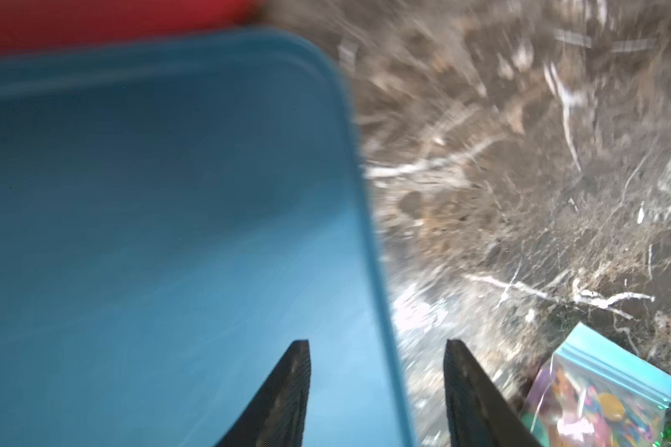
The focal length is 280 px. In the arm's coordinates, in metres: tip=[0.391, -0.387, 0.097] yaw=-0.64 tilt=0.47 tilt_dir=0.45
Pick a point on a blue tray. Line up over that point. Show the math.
Blue tray: at (154, 208)
Spot straight below the gripper: (349, 283)
Offset right in the picture: about -0.096 m
Offset up in the picture: about 0.044 m
Picture right, in the arm's axes = (cos(yaw), sin(yaw)) = (cos(-0.64), sin(-0.64)) = (0.802, -0.597)
Picture up, in the arm's axes = (-sin(yaw), cos(yaw)) = (0.597, 0.802)
Move = offset right * picture right + offset up * picture up = -0.096 * (0.802, -0.597) + 0.044 * (0.597, 0.802) = (-0.051, 0.093) m
Target = tip + move = (0.391, -0.387) + (-0.051, 0.093) = (0.340, -0.294) m
Distance to move = sqrt((-0.051)^2 + 0.093^2) = 0.106 m
Lined up already (within 0.02 m)? 0.106 >= 0.02, so no
